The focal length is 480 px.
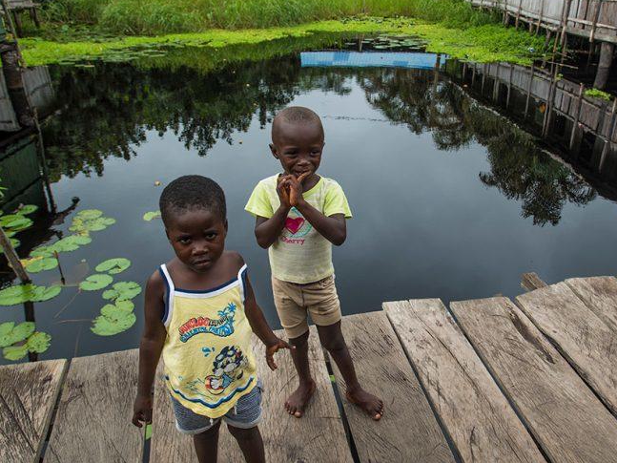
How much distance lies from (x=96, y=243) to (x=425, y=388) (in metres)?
4.02

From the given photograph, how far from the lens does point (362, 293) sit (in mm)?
4374

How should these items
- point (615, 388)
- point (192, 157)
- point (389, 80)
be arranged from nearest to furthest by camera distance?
point (615, 388)
point (192, 157)
point (389, 80)

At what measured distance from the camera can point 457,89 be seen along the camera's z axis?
438 inches

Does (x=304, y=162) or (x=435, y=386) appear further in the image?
(x=435, y=386)

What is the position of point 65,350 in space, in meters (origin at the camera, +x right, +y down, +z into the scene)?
(-1.77, 0.88, 3.77)

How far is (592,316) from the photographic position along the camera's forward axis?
8.81ft

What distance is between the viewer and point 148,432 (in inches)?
101

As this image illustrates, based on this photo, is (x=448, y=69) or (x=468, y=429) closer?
(x=468, y=429)

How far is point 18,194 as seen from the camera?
6.40 metres

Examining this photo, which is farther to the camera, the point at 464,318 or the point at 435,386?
the point at 464,318

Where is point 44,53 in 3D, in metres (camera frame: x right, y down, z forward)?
(-7.27, -4.93, 14.54)

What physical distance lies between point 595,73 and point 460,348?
511 inches

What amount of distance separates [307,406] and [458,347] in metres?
0.88

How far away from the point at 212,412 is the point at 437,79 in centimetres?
1184

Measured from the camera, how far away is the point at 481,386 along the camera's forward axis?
7.41 feet

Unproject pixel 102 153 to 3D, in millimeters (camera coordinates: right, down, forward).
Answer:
(-3113, -1192, 7864)

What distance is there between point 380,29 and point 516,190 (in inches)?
605

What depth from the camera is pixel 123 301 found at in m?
4.28

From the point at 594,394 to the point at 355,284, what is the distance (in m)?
2.54

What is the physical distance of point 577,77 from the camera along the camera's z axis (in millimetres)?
11677

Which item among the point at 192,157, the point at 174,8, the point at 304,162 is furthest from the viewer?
the point at 174,8

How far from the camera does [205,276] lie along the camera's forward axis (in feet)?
5.06
